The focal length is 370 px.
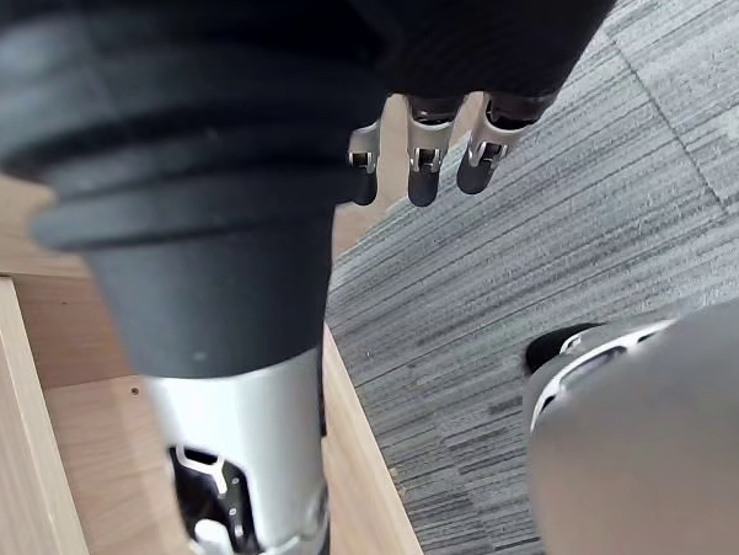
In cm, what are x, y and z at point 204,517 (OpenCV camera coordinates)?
(-2.9, 4.2, 6.3)

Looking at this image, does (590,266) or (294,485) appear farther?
(590,266)

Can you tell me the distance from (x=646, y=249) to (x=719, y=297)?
0.105 meters

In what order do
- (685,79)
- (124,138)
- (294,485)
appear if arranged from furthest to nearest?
(685,79) > (294,485) > (124,138)

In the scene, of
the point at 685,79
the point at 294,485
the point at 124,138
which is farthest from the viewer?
the point at 685,79

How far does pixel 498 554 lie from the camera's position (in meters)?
0.570

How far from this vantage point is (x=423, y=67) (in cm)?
7.3

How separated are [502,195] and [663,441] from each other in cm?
53.8

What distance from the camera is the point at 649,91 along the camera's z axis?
53.3 centimetres

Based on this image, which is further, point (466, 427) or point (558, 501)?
point (466, 427)

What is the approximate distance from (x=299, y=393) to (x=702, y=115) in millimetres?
682

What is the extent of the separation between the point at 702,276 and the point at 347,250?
1.747ft

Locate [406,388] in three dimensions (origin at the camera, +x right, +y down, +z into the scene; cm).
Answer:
(6.5, 19.7, 65.5)

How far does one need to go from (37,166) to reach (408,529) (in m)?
0.729

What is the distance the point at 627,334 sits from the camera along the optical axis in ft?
0.610

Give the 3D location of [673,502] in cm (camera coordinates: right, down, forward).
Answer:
(8.9, 6.6, 10.6)

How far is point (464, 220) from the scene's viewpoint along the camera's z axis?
0.631 m

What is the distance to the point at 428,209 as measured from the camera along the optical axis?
2.162 feet

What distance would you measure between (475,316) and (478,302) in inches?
0.99

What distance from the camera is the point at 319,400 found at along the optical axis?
0.072 m

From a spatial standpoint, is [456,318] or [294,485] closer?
[294,485]

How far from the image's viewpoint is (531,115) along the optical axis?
0.123m

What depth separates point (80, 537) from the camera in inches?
9.39
